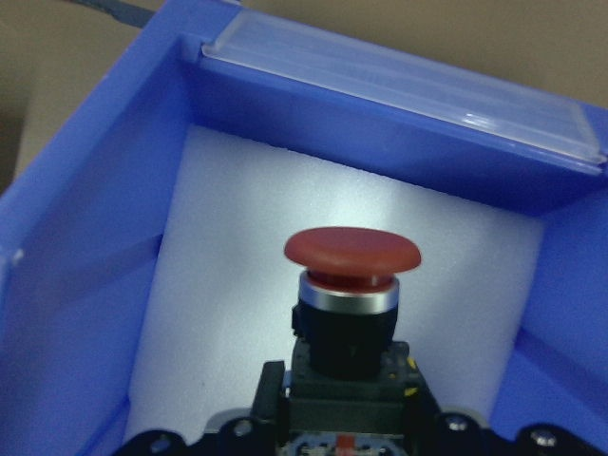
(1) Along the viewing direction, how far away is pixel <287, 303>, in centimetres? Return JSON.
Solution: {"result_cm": 21.4}
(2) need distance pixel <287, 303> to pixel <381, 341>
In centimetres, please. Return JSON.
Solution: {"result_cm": 9.1}
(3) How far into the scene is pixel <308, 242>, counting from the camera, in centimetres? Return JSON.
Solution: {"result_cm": 13.4}
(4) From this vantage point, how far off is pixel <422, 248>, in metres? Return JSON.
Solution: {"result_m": 0.211}
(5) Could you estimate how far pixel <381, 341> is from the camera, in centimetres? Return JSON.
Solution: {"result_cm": 12.8}
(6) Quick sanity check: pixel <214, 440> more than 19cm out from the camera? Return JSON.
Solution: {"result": false}
